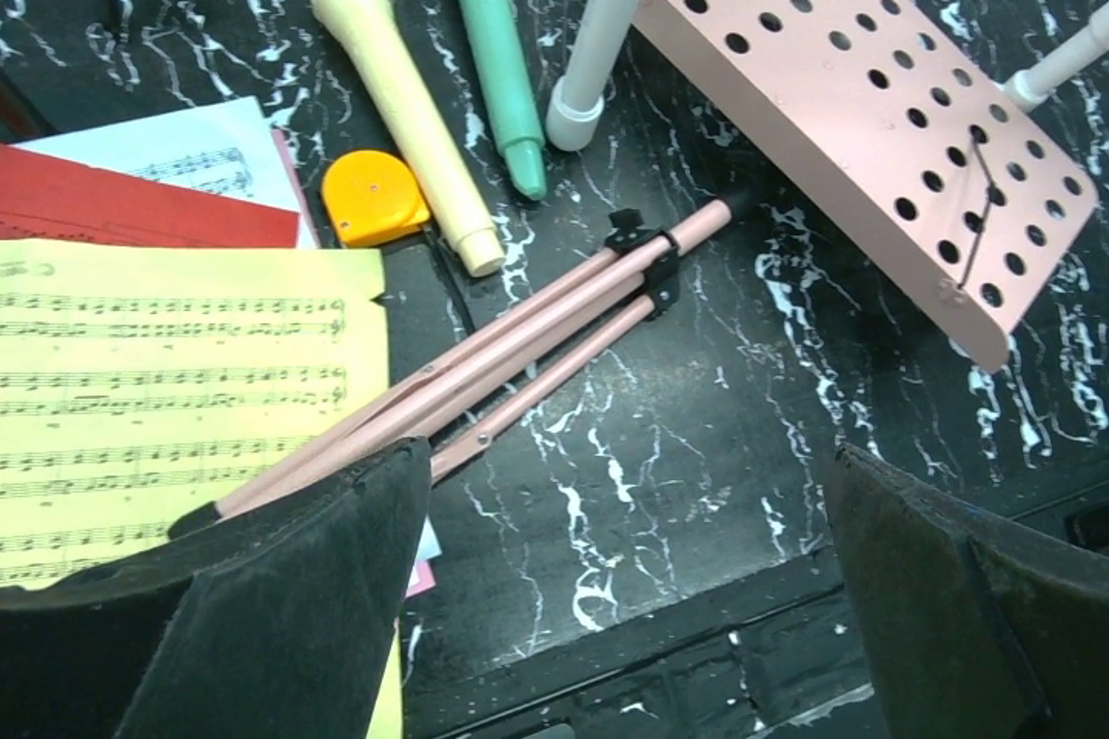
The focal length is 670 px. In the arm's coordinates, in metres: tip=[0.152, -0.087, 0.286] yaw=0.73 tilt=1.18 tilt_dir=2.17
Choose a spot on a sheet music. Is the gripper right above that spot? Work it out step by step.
Sheet music: at (187, 354)
Where the gripper would land: (495, 525)
Error right in the picture: about -0.178 m
Error up in the picture: about 0.089 m
Picture right, in the arm's axes = (cos(yaw), sin(yaw)) = (cos(0.73), sin(0.73)) = (0.745, 0.667)
Picture up, in the arm's axes = (-sin(yaw), cos(yaw)) = (-0.667, 0.745)
Move = error right * picture right + error up * picture up = -0.178 * (0.745, 0.667) + 0.089 * (-0.667, 0.745) = (-0.192, -0.052) m
New position = tip + move = (0.152, -0.087) + (-0.192, -0.052) = (-0.040, -0.139) m
Distance to move = sqrt((-0.192)^2 + (-0.052)^2) = 0.199 m
Lined up (within 0.02 m)? 0.199 >= 0.02, so no
